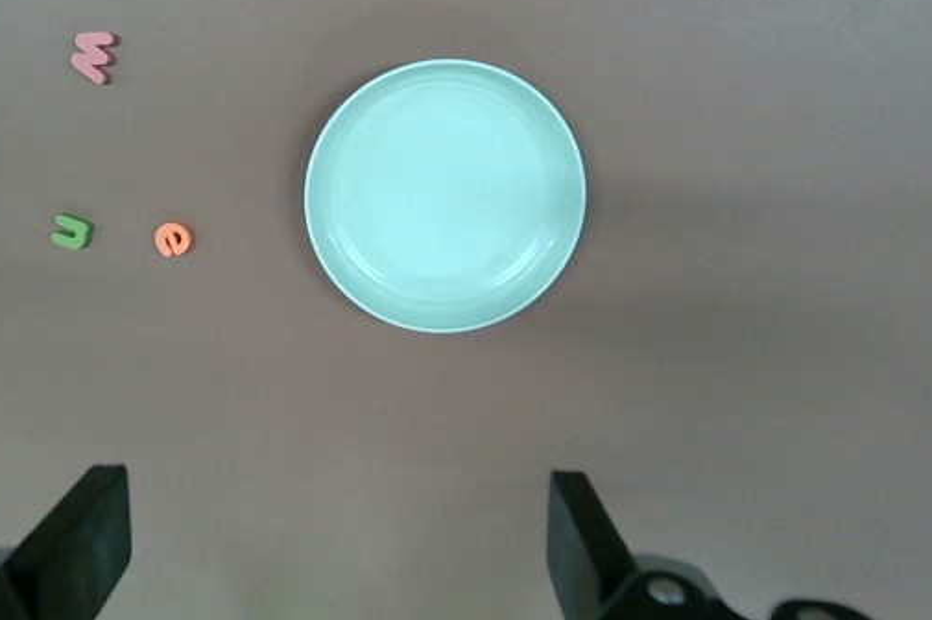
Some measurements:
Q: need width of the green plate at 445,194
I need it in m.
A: Roughly 0.199 m.
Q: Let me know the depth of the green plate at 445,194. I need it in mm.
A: I'd estimate 525 mm.
